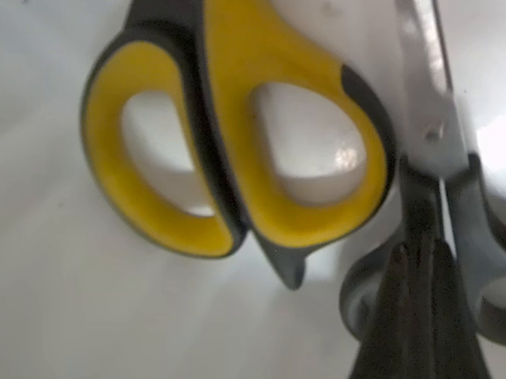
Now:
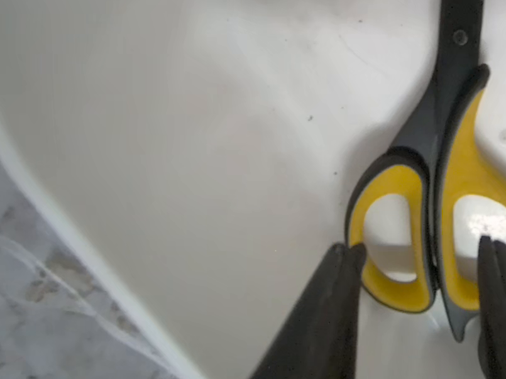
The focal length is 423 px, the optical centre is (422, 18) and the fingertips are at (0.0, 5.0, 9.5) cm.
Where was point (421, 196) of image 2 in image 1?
[183, 88]
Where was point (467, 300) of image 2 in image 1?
[294, 236]
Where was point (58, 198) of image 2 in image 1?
out of view
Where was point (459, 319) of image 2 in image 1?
[287, 261]
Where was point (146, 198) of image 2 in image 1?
out of view
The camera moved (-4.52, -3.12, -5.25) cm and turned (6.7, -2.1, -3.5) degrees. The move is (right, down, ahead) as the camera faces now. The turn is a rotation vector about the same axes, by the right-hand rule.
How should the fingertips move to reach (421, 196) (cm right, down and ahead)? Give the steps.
In image 1: (183, 88)
Lens distortion: small
Corrected for the turn = (183, 88) rotated by (-6.7, 2.1, 3.5) degrees = (192, 124)
Parallax in x = 192 - 421 = -229 px
Pixels from centre = 192 - 422 = -230 px
Depth = (focal length × move right - pixels from centre × move ahead) / parallax = (423 × (-4.52) - (-230) × (-5.25)) / (-229) = (-1911.96 - 1207.5) / (-229) = -3119.46 / (-229) = 13.6 cm
Right of the camera ≈ 0.0 cm
Down from the camera ≈ 5.4 cm
From the fingertips = (right, down, depth) - fingertips = (0.0, 5.4, 13.6) - (0.0, 5.0, 9.5) = (0.0, 0.4, 4.1) cm
Is that point where the fingertips would close? no
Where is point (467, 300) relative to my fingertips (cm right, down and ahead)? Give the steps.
In image 1: (294, 236)
Lens distortion: small
Corrected for the turn = (294, 236) rotated by (-6.7, 2.1, 3.5) degrees = (287, 291)
Parallax in x = 287 - 467 = -180 px
Pixels from centre = 287 - 422 = -135 px
Depth = (focal length × move right - pixels from centre × move ahead) / parallax = (423 × (-4.52) - (-135) × (-5.25)) / (-180) = (-1911.96 - 708.75) / (-180) = -2620.71 / (-180) = 14.6 cm
Right of the camera ≈ 1.6 cm
Down from the camera ≈ 9.1 cm
From the fingertips = (right, down, depth) - fingertips = (1.6, 9.1, 14.6) - (0.0, 5.0, 9.5) = (1.6, 4.1, 5.1) cm
Is that point where the fingertips would close? no
